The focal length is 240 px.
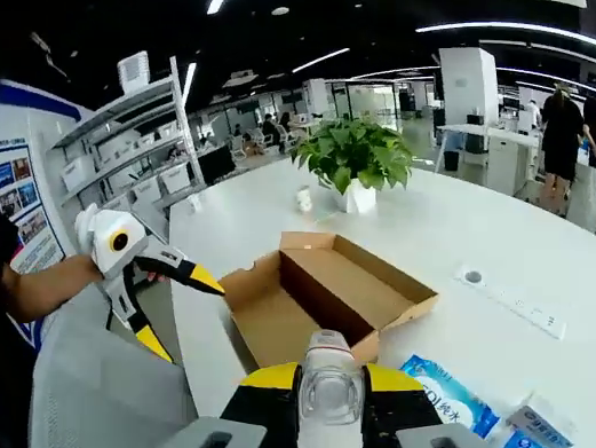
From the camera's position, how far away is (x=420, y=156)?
4273 mm

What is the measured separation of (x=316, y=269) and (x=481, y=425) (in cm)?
38.1

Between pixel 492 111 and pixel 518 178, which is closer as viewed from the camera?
pixel 518 178

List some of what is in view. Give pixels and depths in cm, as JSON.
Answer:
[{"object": "cardboard shoe box", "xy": [311, 295], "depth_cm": 43.5}, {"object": "potted plant", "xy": [355, 160], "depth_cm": 67.7}]

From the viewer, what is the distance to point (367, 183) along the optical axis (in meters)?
0.662

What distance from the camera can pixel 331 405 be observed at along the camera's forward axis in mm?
81

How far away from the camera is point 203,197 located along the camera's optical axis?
4.764 feet

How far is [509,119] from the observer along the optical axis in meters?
3.006

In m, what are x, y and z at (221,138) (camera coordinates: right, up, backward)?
(-2.058, 2.280, -5.900)

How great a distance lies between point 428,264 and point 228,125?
638.4cm

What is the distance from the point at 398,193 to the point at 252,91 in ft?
20.201

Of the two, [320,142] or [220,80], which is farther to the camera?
[220,80]

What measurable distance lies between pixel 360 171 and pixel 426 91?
5.762m

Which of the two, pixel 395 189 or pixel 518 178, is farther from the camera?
pixel 518 178

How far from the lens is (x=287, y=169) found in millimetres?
1568

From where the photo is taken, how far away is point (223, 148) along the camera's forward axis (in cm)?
276.1

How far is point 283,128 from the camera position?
19.088 ft

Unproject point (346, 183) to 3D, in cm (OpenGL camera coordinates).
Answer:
(12.8, 11.0, -64.0)
